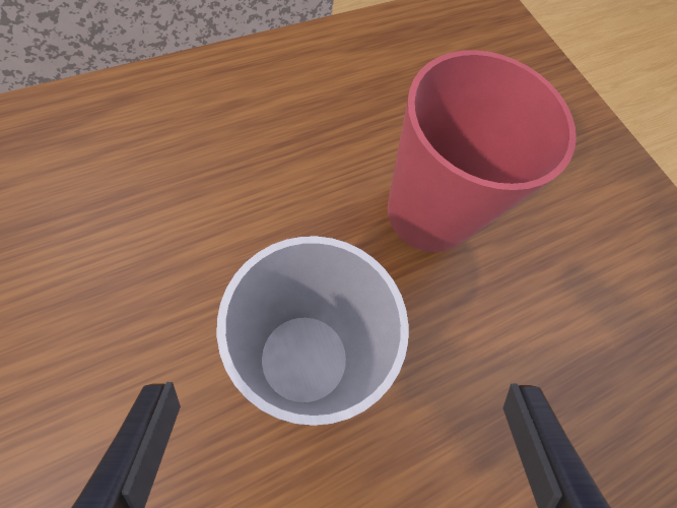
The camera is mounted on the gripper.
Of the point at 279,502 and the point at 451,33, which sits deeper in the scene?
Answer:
point at 451,33
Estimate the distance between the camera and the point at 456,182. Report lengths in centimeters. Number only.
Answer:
18.4
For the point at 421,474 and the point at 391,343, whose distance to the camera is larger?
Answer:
point at 421,474
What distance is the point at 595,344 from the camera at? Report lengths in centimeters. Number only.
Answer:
25.4
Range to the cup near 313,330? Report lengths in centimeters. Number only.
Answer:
23.3
